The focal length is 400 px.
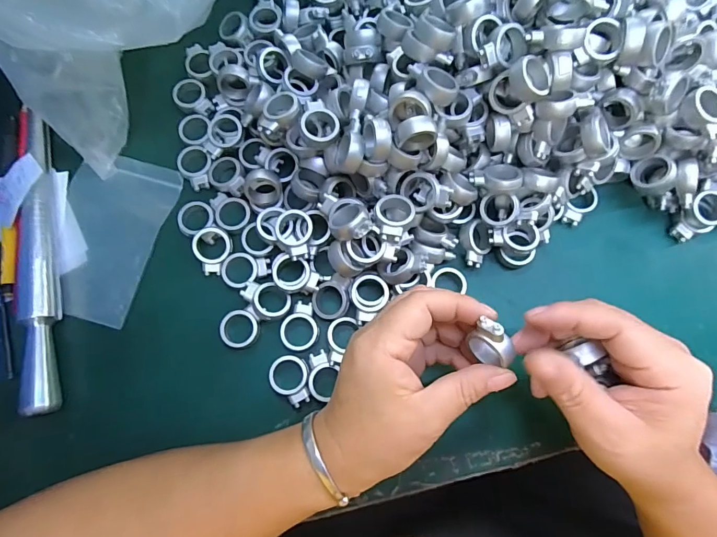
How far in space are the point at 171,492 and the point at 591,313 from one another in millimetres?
232

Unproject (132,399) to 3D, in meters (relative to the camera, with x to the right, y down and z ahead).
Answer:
(-0.156, 0.090, 0.278)

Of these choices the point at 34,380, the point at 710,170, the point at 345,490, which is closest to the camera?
the point at 345,490

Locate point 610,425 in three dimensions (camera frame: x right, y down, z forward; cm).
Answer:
(12.1, 7.6, 19.4)

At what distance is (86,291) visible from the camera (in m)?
0.292

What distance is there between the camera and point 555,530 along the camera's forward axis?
35.1cm

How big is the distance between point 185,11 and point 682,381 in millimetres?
341

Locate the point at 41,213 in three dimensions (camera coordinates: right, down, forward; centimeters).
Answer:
(-22.6, -3.9, 28.7)

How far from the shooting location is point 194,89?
1.042 ft

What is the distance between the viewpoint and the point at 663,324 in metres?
0.292

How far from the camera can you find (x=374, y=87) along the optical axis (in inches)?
11.46

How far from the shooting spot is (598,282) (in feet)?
0.975

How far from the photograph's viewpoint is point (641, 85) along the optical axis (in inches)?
10.31

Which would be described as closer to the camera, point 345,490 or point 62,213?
point 345,490

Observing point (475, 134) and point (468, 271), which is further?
point (468, 271)

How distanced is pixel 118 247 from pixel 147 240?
0.070 feet

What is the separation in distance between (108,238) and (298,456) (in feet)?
0.688

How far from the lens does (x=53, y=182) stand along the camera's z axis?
30.2 centimetres

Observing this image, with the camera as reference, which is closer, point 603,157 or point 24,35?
point 24,35

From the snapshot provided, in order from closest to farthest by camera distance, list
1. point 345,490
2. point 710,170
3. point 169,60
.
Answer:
point 345,490 → point 710,170 → point 169,60

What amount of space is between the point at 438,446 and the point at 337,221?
0.164m

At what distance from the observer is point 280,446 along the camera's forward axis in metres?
0.220

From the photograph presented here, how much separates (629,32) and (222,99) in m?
0.280
